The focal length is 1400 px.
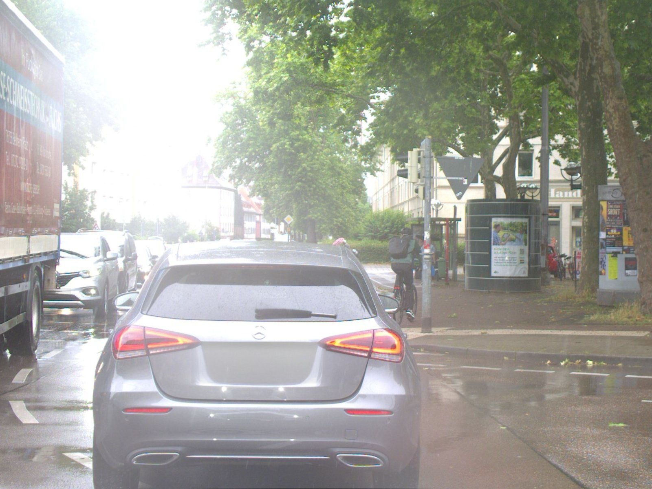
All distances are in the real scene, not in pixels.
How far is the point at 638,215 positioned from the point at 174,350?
25.6 m

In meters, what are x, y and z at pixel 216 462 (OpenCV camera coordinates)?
(-0.54, 1.07, 6.91)

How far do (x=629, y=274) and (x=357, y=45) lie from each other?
896 inches

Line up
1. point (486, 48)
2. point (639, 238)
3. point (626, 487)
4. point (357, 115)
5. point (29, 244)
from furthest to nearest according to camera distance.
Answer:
point (357, 115)
point (486, 48)
point (639, 238)
point (29, 244)
point (626, 487)

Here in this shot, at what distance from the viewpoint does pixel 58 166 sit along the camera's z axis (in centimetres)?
1748

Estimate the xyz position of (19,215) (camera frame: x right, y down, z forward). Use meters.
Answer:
(-3.12, -0.30, 14.16)

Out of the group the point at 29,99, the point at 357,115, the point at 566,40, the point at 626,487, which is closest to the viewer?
the point at 626,487

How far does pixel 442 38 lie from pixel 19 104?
29.7 m

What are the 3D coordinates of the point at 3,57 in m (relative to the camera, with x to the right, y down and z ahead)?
(-3.02, -1.75, 13.04)

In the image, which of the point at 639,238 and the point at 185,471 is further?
the point at 639,238

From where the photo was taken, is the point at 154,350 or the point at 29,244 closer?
the point at 154,350

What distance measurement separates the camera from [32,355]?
6.85m

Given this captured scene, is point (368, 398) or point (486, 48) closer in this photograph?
point (368, 398)

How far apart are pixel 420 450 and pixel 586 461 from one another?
319 centimetres

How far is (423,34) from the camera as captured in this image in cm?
4125

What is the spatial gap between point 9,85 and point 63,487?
736 centimetres

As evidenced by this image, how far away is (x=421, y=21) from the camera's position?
42.7 metres

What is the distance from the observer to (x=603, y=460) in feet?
31.6

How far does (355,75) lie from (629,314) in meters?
22.8

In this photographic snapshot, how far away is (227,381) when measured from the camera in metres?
6.96

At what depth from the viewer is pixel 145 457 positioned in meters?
6.86

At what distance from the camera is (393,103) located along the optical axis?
51122 millimetres

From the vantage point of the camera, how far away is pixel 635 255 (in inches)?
1240
